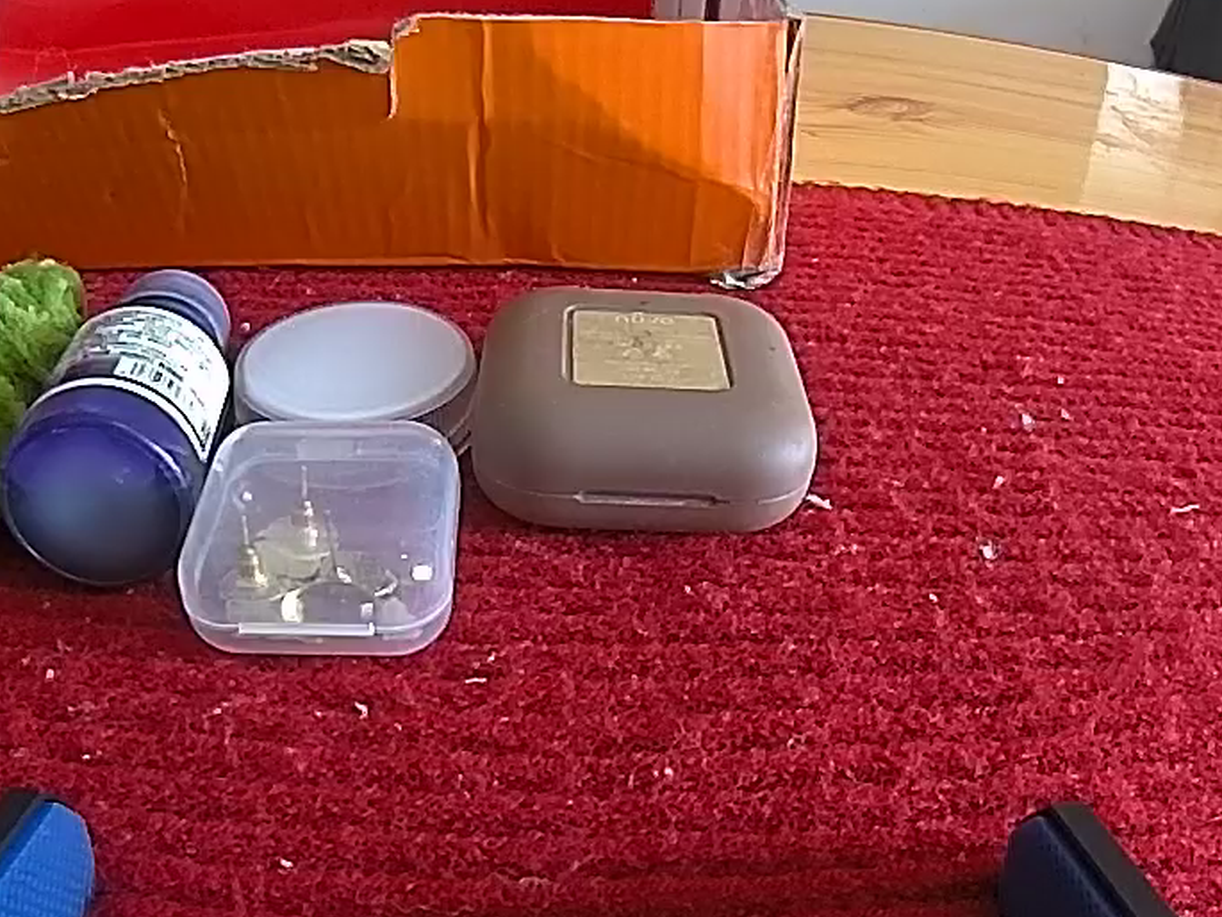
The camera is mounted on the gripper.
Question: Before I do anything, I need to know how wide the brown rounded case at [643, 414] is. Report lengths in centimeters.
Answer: 4.7 cm

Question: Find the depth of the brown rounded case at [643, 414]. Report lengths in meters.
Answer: 0.148 m

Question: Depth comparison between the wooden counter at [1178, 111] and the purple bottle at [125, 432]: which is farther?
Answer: the wooden counter

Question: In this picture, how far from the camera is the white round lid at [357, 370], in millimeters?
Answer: 167 mm

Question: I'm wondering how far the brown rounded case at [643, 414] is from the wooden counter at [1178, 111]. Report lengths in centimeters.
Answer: 39.3 cm

